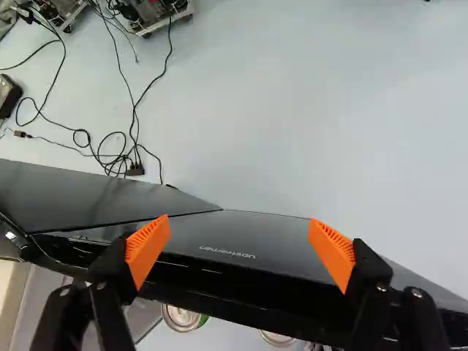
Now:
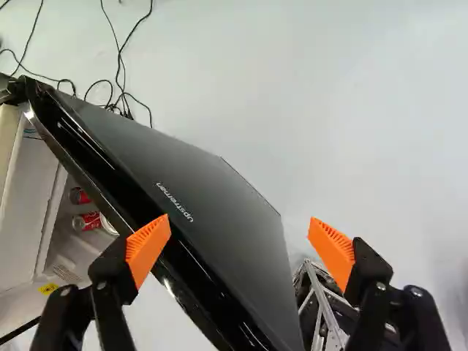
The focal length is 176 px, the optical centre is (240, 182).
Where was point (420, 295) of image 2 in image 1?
on the gripper
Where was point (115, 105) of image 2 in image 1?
[127, 156]
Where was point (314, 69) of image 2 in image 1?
[318, 126]
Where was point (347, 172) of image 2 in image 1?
[360, 229]
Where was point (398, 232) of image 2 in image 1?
hidden
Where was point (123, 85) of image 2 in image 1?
[136, 138]
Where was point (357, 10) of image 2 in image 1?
[358, 71]
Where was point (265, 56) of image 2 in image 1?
[271, 114]
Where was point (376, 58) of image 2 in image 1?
[380, 116]
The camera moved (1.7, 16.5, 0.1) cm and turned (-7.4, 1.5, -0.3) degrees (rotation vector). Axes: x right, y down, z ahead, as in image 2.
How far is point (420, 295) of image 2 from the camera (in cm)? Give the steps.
In image 1: it moves with the camera, so can't triangulate
Depth ≈ 9.5 cm
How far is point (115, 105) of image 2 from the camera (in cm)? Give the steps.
In image 1: (127, 156)
Lens distortion: small
With the camera's turn undone = (127, 156) rotated by (7.4, -1.5, 0.3) degrees = (117, 131)
Parallax in y = 131 − 105 = 26 px
Pixels from centre = 131 − 182 = -51 px
Depth = (focal length × move down − pixels from centre × move ahead) / parallax = (176 × 16.5 − (-51) × 0.1) / 26 = (2904 − (-5.1)) / 26 = 2909.1 / 26 = 111.9 cm
